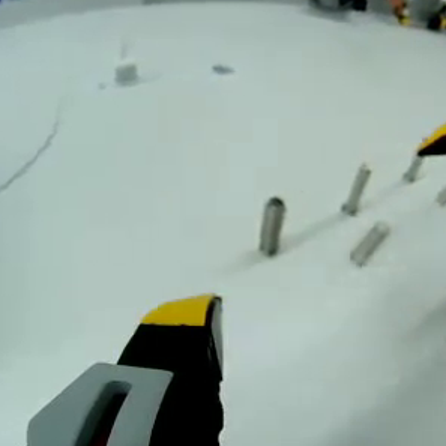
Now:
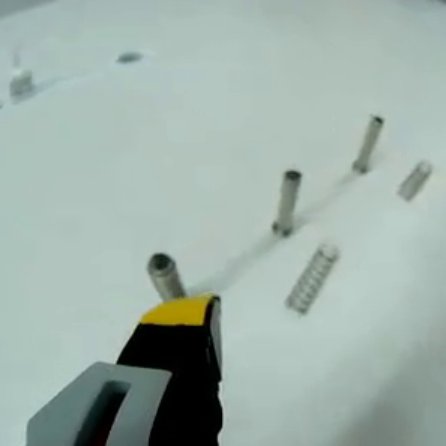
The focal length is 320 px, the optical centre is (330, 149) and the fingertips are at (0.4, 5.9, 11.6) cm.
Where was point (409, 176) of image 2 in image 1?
[445, 188]
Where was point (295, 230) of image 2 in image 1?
[359, 212]
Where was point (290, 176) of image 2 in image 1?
[362, 170]
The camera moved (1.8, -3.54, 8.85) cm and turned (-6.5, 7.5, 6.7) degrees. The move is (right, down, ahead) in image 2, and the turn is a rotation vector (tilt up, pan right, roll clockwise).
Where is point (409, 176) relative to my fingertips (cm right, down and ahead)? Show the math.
Same point in image 1: (445, 188)
Lens distortion: small
With the camera's turn undone = (445, 188) rotated by (6.5, -7.5, -6.7) degrees = (401, 140)
Disparity in y = 140 − 176 = -36 px
Pixels from centre = 140 − 149 = -9 px
Depth = (focal length × move down − pixels from centre × move ahead) / disparity = (320 × (-3.54) − (-9) × 8.85) / (-36) = (-1132.8 − (-79.65)) / (-36) = -1053.15 / (-36) = 29.3 cm
Right of the camera = (x − centre x) × depth / focal length = (409 − 330) × 29.3 / 320 = 7.2 cm
Down from the camera = (y − centre y) × depth / focal length = (176 − 149) × 29.3 / 320 = 2.5 cm
From the fingertips = (right, down, depth) − fingertips = (7.2, 2.5, 29.3) − (0.4, 5.9, 11.6) = (6.8, -3.4, 17.7) cm
Would the fingertips close on that exact spot? no
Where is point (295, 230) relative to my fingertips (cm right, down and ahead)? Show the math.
Same point in image 1: (359, 212)
Lens distortion: small
With the camera's turn undone = (359, 212) rotated by (6.5, -7.5, -6.7) degrees = (322, 173)
Disparity in y = 173 − 230 = -57 px
Pixels from centre = 173 − 149 = 24 px
Depth = (focal length × move down − pixels from centre × move ahead) / disparity = (320 × (-3.54) − 24 × 8.85) / (-57) = (-1132.8 − 212.4) / (-57) = -1345.2 / (-57) = 23.6 cm
Right of the camera ≈ -2.7 cm
Down from the camera ≈ 6.1 cm
From the fingertips = (right, down, depth) − fingertips = (-2.7, 6.1, 23.6) − (0.4, 5.9, 11.6) = (-3.1, 0.2, 12.0) cm
Would the fingertips close on that exact spot? no
